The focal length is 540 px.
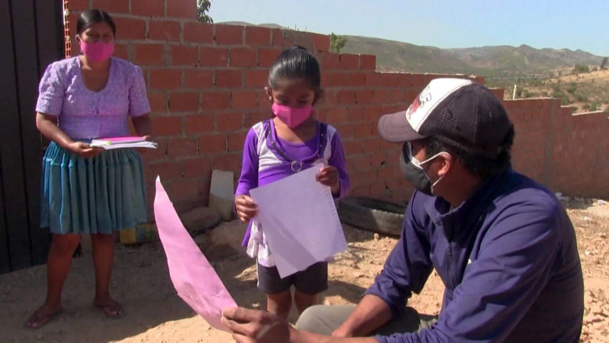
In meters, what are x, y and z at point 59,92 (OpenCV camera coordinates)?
(-1.35, -0.44, 2.99)

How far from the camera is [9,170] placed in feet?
12.1

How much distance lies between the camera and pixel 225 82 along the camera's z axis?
178 inches

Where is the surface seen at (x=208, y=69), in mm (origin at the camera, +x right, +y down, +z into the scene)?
(-782, -828, 4383)

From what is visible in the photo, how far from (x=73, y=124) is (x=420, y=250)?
6.80ft

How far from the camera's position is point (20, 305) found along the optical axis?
345cm

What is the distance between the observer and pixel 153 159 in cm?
418

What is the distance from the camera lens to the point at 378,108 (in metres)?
5.80

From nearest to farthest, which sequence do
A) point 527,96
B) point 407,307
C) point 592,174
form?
point 407,307
point 592,174
point 527,96

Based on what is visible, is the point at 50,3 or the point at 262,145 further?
the point at 50,3

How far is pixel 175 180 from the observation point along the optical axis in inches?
171

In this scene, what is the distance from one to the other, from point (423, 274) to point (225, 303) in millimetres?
901

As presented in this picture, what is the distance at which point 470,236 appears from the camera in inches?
67.0

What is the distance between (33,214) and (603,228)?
6235mm

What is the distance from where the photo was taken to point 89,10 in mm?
2992

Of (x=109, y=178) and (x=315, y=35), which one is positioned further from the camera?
(x=315, y=35)

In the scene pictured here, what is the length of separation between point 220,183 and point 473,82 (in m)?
3.15

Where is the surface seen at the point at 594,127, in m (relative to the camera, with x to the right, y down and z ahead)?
(5.16, -0.78, 9.62)

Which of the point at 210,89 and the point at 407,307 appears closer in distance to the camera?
the point at 407,307

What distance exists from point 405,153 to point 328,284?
2.25 meters

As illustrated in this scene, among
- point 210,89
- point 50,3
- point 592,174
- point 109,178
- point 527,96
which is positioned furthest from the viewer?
point 527,96

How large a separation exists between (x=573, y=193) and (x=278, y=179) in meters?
8.41

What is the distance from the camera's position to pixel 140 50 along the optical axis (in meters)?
3.99
